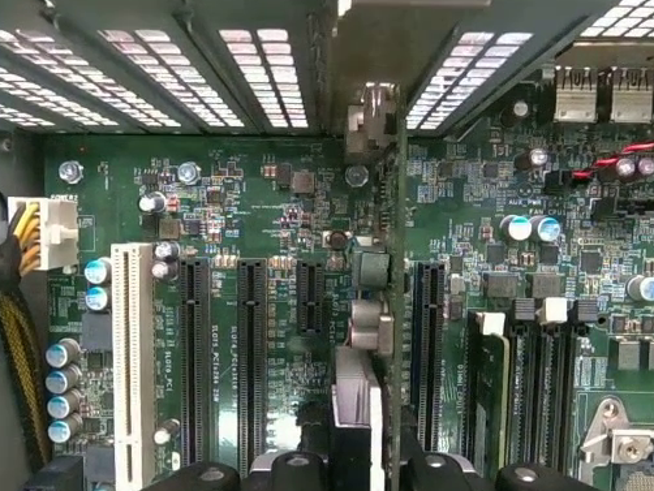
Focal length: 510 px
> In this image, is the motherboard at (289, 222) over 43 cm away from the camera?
No
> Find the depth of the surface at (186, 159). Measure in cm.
About 18.0 cm
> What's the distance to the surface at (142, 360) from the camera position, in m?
About 0.172 m
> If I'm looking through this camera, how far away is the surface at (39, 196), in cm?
About 18.6 cm
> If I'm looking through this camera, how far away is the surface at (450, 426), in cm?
About 18.1 cm
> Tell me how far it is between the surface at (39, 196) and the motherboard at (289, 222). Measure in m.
About 0.092 m
